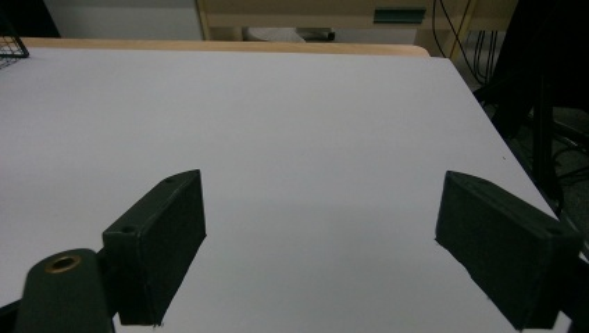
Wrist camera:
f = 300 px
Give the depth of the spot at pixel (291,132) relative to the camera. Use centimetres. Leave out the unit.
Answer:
28.3
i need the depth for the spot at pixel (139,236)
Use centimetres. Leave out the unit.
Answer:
6.3
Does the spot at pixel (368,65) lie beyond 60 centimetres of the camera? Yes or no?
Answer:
no
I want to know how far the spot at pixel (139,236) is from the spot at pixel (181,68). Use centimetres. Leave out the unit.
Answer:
37.8
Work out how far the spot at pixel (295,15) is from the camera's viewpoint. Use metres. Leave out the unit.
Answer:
1.318
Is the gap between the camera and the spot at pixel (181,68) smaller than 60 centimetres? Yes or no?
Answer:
yes
